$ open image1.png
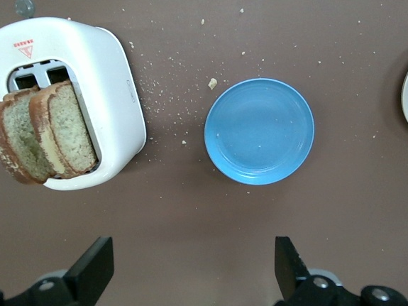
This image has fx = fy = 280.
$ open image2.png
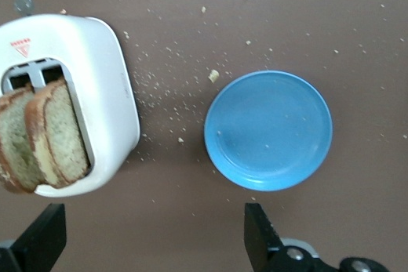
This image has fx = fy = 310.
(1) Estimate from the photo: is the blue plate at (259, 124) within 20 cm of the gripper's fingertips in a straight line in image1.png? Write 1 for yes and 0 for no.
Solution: 0
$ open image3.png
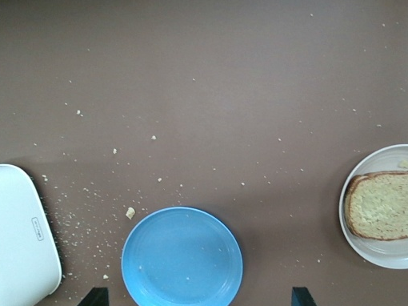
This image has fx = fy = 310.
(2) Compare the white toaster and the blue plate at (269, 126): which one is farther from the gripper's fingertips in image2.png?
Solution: the blue plate
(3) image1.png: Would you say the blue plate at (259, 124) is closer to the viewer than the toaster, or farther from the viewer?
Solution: farther
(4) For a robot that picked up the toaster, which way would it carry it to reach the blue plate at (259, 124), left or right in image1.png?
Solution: right
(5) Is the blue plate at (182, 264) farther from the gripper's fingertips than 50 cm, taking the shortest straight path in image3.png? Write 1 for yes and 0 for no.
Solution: 0
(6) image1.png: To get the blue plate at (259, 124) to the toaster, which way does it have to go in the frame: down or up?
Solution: up
